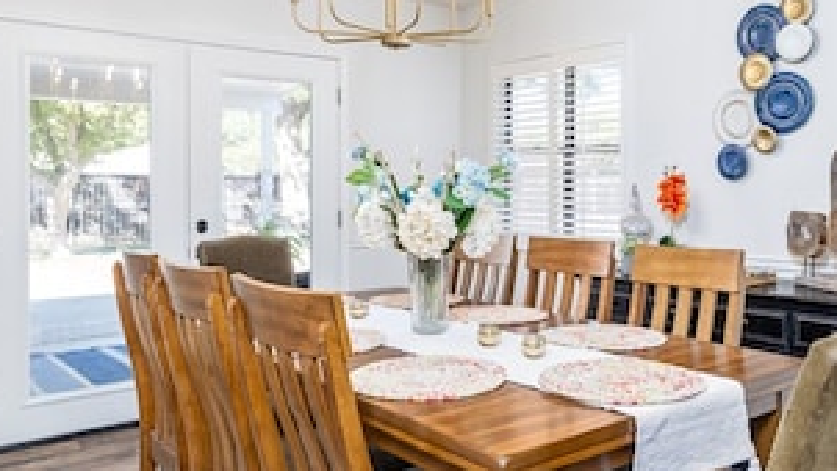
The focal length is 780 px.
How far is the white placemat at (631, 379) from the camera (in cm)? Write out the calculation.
Endpoints: (540, 373), (700, 394)
True size ≈ 38.4 cm
Size in the image = √((700 - 540)² + (394 - 373)²) = 161 px
Depth = focal length · true size / size in the image = 780 · 38.4 / 161 = 186.0 cm
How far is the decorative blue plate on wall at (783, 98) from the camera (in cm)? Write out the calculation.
Endpoints: (784, 70), (783, 134)
True size ≈ 28.5 cm
Size in the image = √((784 - 783)² + (134 - 70)²) = 64 px
Depth = focal length · true size / size in the image = 780 · 28.5 / 64 = 347.3 cm
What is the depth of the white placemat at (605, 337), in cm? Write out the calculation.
Endpoints: (544, 332), (665, 342)
True size ≈ 36.5 cm
Size in the image = √((665 - 544)² + (342 - 332)²) = 121 px
Depth = focal length · true size / size in the image = 780 · 36.5 / 121 = 235.3 cm
